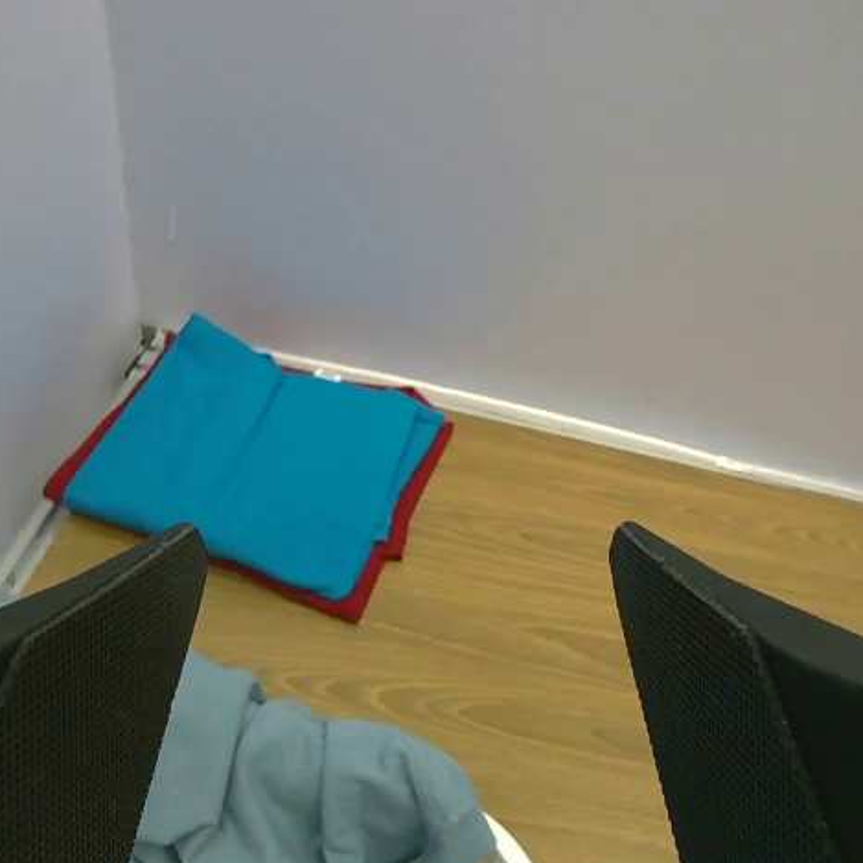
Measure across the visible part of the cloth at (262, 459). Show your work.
Physical size ≈ 24.6 cm
Edges: (124, 403), (407, 518)
Apparent size = √((407 - 124)² + (518 - 403)²) = 305 px
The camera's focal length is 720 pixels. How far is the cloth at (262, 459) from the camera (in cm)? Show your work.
Depth = focal length × physical size / apparent size = 720 × 24.6 / 305 = 58.1 cm
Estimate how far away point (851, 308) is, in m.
0.624
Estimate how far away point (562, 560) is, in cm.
60.7
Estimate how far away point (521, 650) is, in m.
0.538
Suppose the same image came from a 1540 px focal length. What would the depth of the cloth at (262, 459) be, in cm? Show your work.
Depth = focal length × physical size / apparent size = 1540 × 24.6 / 305 = 124.2 cm
